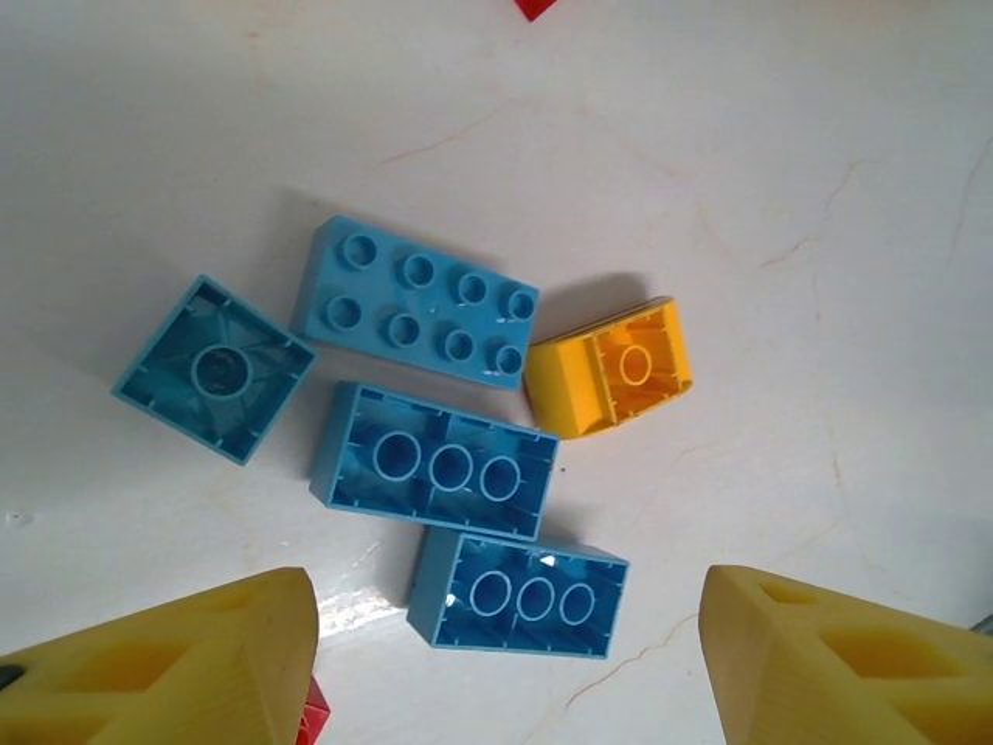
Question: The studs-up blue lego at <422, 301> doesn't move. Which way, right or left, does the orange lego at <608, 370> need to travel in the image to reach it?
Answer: Left

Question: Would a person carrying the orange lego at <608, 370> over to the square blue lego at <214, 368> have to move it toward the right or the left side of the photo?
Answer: Left

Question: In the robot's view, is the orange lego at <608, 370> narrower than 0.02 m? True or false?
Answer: False

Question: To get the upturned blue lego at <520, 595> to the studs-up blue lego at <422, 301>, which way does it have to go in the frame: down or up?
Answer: Up

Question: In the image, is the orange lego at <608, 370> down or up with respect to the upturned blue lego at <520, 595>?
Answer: Up

